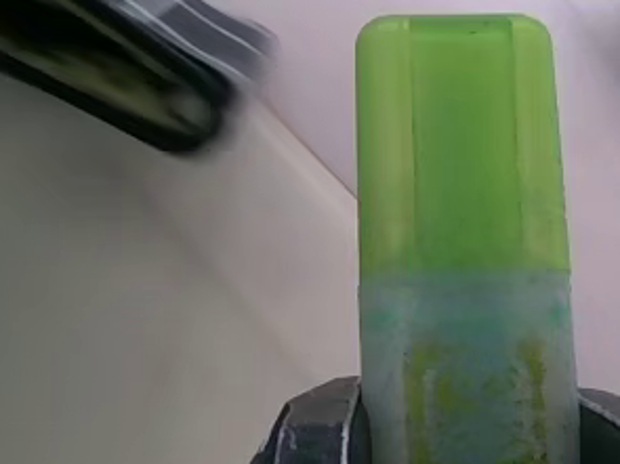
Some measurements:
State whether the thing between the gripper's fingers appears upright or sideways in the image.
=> It appears upright.
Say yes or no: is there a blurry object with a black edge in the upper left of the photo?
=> Yes, there is.
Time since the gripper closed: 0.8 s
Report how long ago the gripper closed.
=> 0.8 s ago
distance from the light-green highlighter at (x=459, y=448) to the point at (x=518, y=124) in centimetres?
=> 3.8 cm
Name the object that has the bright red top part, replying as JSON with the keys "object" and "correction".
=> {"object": "highlighter", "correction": "Its top part is bright green, not red."}
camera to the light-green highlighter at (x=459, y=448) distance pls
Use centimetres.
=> 8.2 cm
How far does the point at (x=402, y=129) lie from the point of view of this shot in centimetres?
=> 9.5 cm
